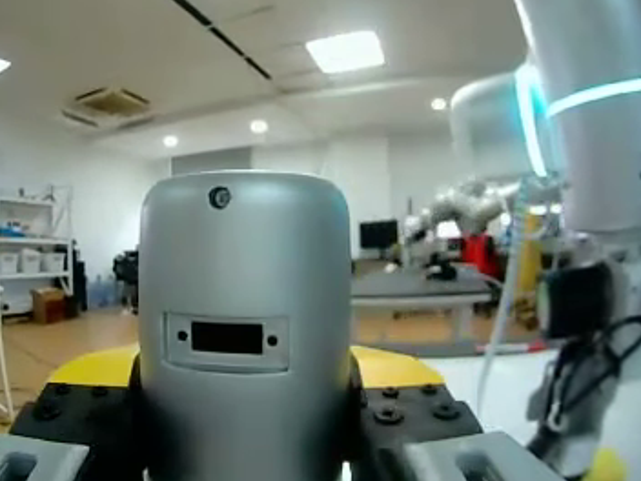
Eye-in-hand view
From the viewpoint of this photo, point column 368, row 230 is 187.8in away.
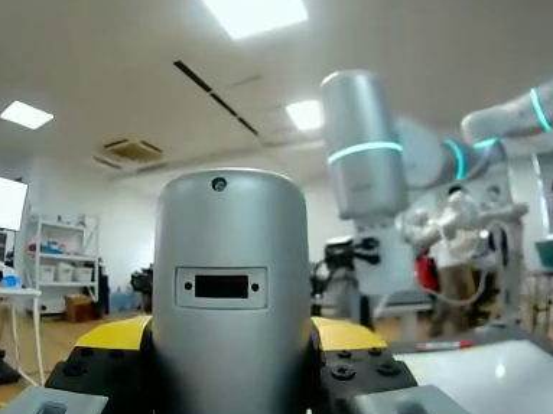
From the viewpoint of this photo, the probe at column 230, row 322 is 3.1in away.
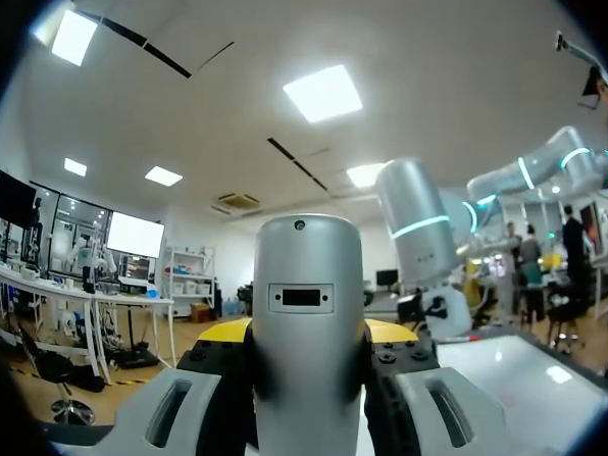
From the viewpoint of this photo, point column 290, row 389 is 2.8in away.
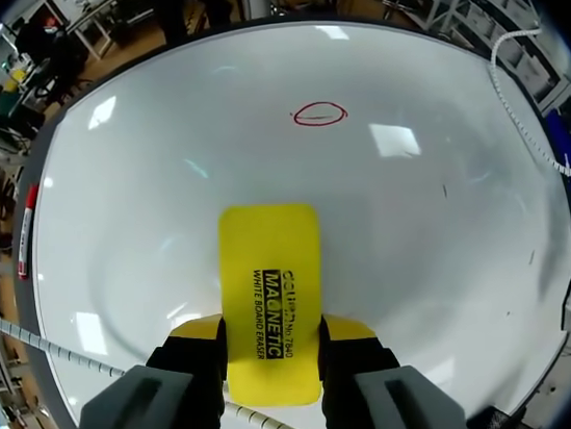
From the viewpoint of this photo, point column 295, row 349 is 3.4in away.
